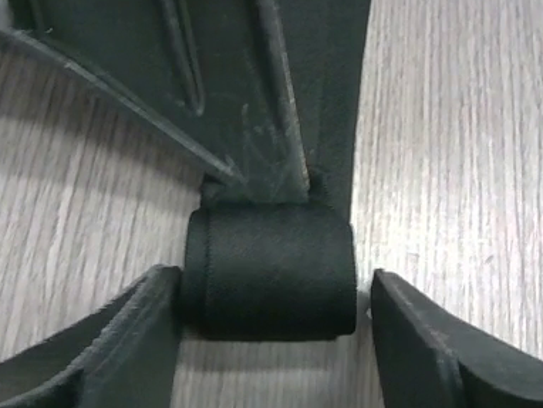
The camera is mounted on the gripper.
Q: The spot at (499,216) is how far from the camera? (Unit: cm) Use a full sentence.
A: In camera coordinates, the spot at (499,216) has a depth of 16.5 cm.
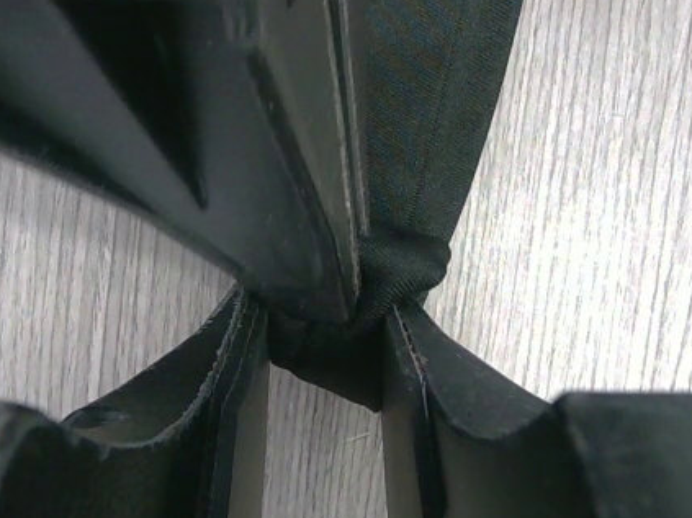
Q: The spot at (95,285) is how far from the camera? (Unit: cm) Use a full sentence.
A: In camera coordinates, the spot at (95,285) has a depth of 15.9 cm.
